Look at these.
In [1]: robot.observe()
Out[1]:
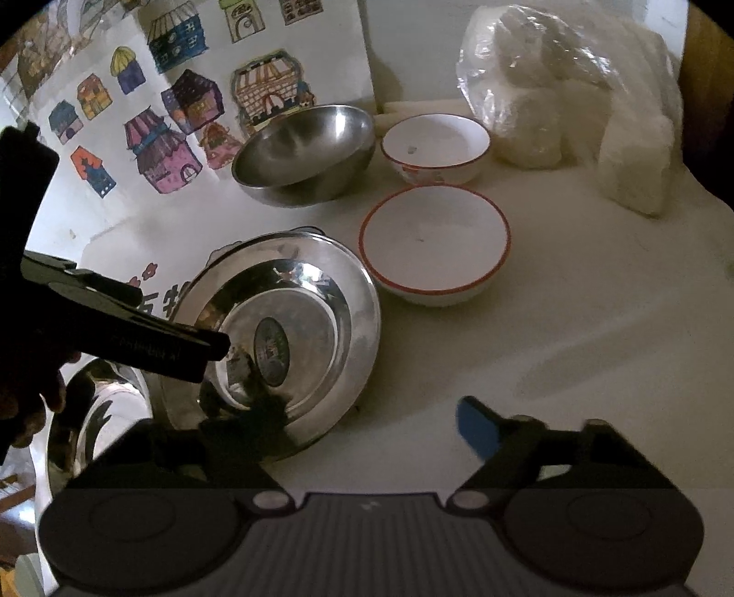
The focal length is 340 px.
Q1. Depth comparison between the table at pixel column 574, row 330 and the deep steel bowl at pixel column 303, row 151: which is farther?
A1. the deep steel bowl

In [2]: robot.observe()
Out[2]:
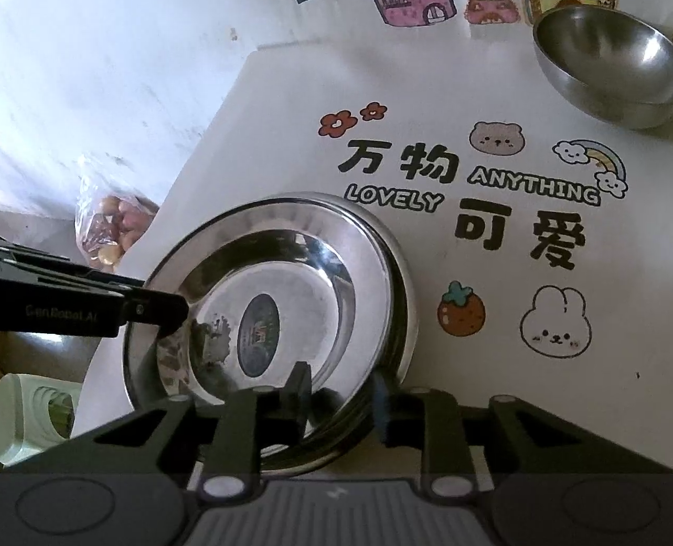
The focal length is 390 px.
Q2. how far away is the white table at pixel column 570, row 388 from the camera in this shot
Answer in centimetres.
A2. ~16.1 centimeters

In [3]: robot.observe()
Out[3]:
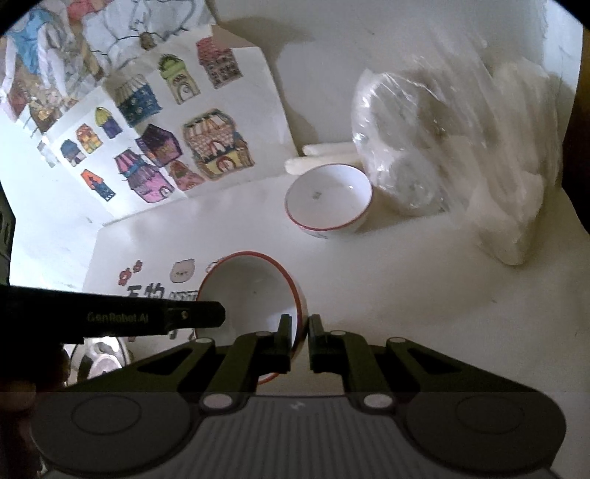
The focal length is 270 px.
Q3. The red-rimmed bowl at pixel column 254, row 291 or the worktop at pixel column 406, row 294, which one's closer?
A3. the red-rimmed bowl

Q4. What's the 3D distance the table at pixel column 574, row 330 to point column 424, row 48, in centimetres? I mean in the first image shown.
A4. ~30.3 centimeters

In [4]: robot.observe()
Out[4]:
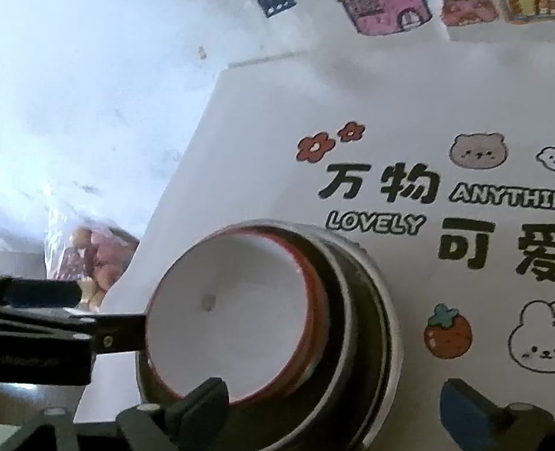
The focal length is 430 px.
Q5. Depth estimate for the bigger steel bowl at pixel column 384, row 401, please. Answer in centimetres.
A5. ~19.0 centimeters

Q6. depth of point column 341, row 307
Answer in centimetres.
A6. ~19.6 centimeters

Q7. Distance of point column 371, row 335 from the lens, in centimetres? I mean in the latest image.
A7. ~20.0 centimeters

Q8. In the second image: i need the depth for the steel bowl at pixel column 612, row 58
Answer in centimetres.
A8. ~21.0 centimeters

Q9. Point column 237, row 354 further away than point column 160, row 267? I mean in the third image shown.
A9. no

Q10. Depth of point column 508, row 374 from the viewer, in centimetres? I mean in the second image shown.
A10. ~17.5 centimeters

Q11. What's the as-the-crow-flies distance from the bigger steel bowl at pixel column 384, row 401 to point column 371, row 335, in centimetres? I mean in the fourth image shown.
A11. ~3.3 centimeters

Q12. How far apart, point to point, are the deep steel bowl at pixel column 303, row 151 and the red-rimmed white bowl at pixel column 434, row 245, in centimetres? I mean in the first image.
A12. ~16.0 centimeters

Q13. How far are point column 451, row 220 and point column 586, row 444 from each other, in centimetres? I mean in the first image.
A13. ~19.8 centimeters

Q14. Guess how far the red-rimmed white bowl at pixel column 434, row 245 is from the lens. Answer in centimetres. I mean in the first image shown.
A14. ~23.3 centimeters

